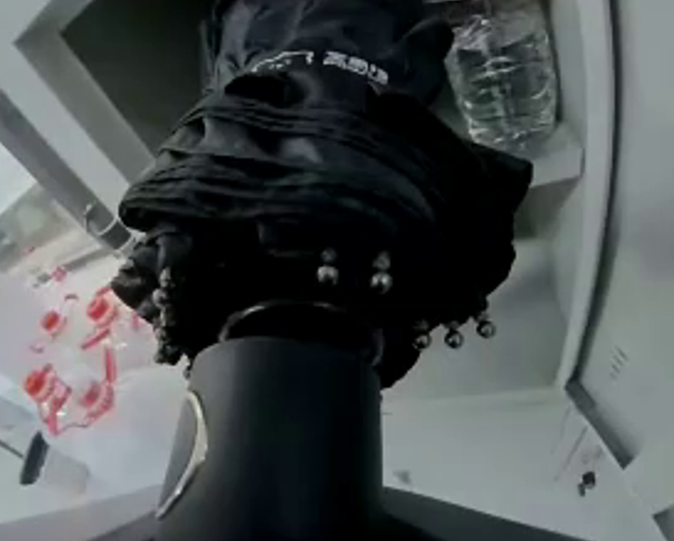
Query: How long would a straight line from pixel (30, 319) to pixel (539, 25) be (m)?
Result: 1.388 m.
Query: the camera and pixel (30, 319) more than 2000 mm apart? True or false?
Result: False.
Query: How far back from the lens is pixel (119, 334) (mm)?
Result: 810 mm.
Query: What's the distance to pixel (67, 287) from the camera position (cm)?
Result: 115.4 cm.
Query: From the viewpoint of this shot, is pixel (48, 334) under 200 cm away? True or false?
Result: True.
